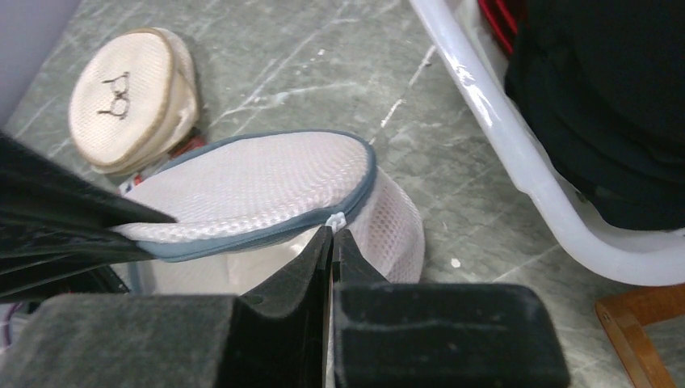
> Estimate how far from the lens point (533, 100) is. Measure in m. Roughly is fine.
0.20
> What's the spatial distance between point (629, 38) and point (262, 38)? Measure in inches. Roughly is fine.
13
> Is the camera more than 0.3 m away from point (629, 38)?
no
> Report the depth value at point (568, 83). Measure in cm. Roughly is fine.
19
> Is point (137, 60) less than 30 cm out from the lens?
no
